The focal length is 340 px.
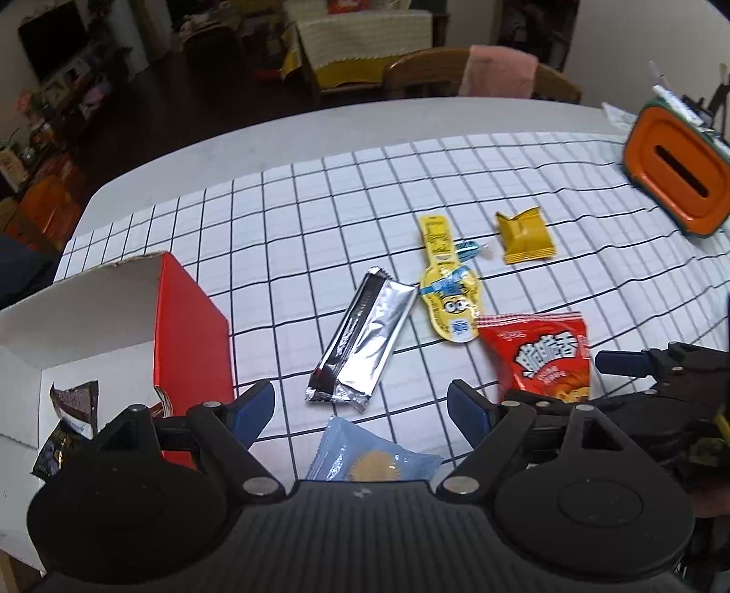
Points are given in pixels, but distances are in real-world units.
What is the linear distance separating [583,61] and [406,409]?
119.3 centimetres

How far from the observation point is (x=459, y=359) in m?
0.26

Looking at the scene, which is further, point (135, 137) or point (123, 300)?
point (135, 137)

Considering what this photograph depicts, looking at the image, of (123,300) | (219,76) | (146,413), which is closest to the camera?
(146,413)

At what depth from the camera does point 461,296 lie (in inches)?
10.89

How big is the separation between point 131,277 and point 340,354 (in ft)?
0.54

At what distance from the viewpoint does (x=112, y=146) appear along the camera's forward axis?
71.72 inches

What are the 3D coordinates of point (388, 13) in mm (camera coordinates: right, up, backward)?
(130, 1485, -1272)

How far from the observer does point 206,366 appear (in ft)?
0.71

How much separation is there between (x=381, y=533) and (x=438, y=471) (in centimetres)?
19.9

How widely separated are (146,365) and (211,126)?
1.98 metres

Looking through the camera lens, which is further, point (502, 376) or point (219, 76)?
point (219, 76)

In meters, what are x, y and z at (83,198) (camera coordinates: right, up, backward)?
(-1.755, 0.669, -1.546)

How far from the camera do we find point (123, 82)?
2.48 metres

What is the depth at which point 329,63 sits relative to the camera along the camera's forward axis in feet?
4.81

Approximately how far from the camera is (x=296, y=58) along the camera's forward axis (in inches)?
58.51

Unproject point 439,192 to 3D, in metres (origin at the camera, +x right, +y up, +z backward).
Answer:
(0.084, 0.123, -0.355)

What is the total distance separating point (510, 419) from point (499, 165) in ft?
1.24

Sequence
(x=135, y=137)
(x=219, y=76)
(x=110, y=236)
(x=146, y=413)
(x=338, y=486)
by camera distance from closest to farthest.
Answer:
(x=338, y=486), (x=146, y=413), (x=110, y=236), (x=135, y=137), (x=219, y=76)

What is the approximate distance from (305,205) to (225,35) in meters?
3.28

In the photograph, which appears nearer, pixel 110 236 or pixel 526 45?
pixel 110 236

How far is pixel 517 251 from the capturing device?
30.3 centimetres

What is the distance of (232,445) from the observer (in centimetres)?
7.5
